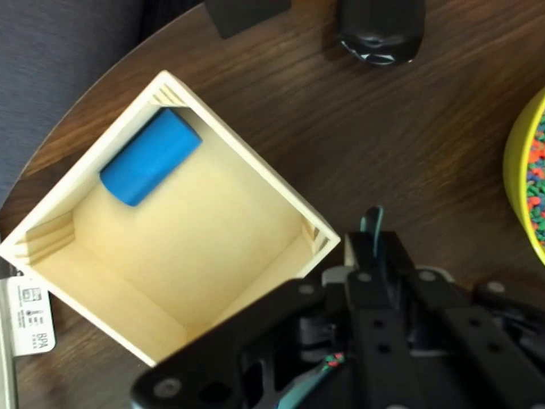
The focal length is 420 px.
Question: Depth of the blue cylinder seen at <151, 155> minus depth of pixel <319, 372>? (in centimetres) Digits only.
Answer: 15.7

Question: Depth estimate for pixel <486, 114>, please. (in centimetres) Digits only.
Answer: 29.5

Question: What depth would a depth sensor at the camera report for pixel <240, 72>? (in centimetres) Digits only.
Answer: 28.3

